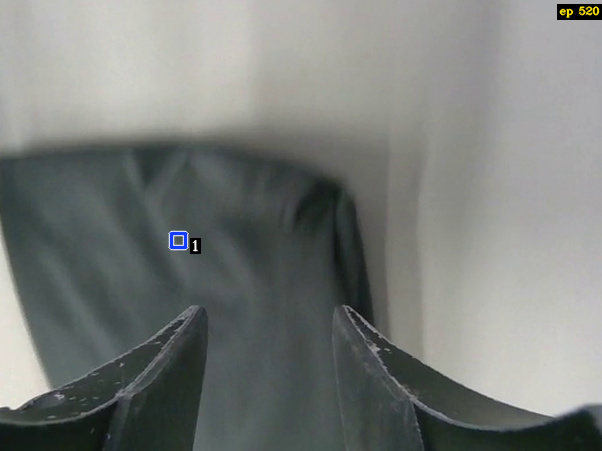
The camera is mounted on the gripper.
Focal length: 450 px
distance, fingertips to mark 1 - 4 in
